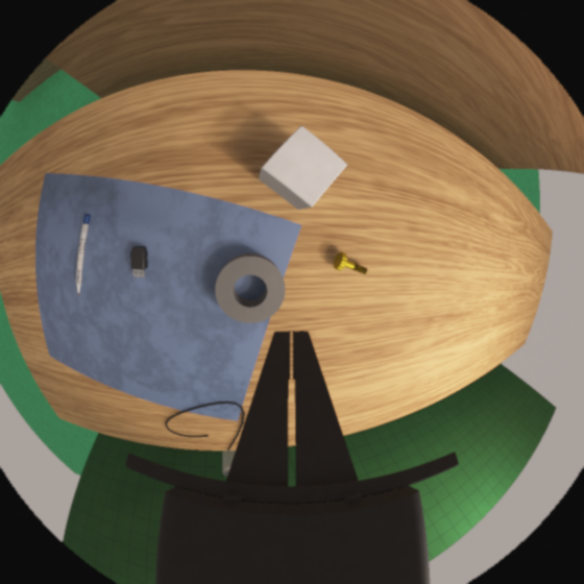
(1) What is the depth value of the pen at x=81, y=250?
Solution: 0.15 meters, roughly.
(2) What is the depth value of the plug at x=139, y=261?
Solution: 0.17 meters, roughly.
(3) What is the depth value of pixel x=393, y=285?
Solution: 0.25 meters, roughly.
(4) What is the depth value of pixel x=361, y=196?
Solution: 0.20 meters, roughly.
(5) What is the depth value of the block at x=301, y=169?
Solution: 0.14 meters, roughly.
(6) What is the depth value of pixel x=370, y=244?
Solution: 0.22 meters, roughly.
